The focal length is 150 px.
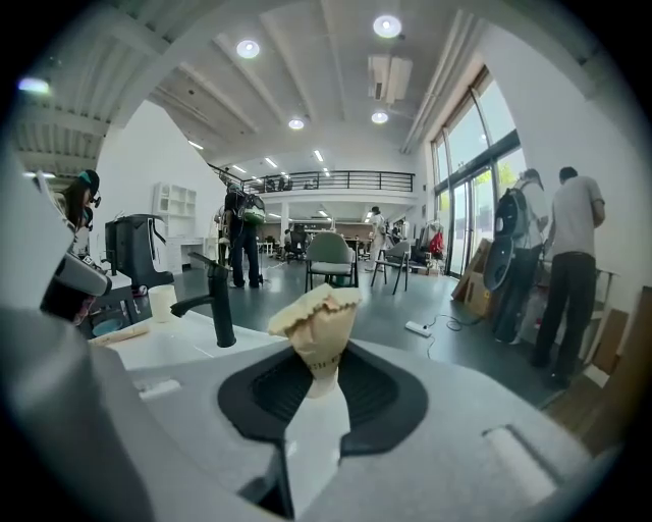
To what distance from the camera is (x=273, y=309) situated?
1.521m

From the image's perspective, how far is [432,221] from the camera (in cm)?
383.7

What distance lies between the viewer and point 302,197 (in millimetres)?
6069

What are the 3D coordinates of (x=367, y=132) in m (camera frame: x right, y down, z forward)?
(1.630, -5.417, 5.171)

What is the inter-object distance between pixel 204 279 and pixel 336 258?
2.460 m

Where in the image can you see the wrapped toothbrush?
[318,322]

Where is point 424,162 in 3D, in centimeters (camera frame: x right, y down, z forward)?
(331.8, -342.7, 424.0)

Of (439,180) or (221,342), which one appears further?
(439,180)

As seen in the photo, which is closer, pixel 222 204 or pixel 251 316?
pixel 251 316

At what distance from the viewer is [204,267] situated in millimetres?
3079

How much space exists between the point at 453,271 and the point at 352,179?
4.847 m

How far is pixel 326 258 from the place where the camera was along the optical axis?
4.476 ft

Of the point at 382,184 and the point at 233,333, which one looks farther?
the point at 382,184

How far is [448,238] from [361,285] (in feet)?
9.925

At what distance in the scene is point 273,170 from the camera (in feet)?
22.605

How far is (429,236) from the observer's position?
372.6 centimetres

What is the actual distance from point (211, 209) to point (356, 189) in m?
5.014

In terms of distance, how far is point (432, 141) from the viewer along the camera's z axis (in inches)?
150.91
